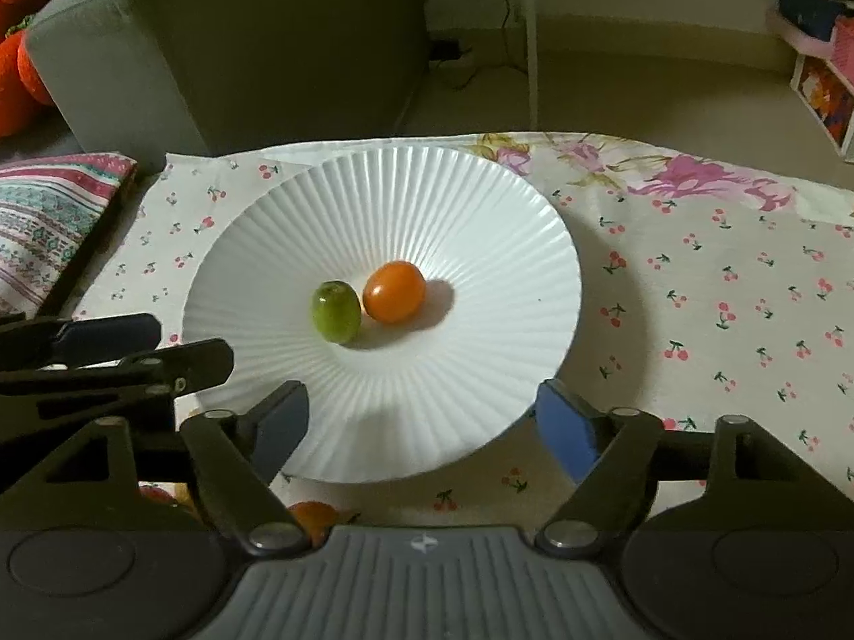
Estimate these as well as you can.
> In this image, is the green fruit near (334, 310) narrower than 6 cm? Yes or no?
yes
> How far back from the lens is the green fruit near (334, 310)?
25.8 cm
